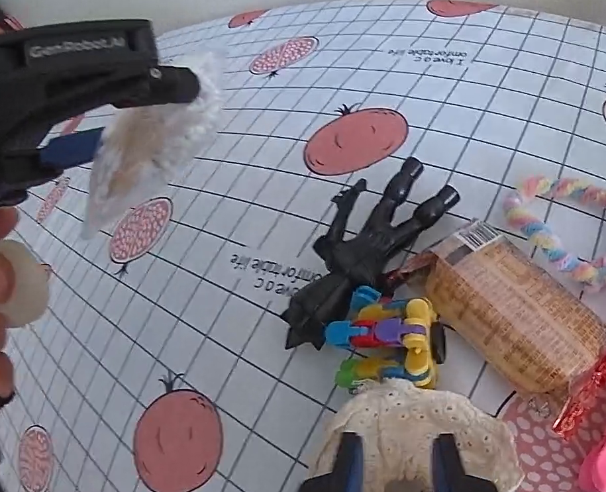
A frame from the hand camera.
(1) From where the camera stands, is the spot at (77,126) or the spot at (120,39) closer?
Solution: spot at (120,39)
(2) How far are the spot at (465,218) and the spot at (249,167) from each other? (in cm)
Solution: 16.3
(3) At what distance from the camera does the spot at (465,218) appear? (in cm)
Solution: 20.2
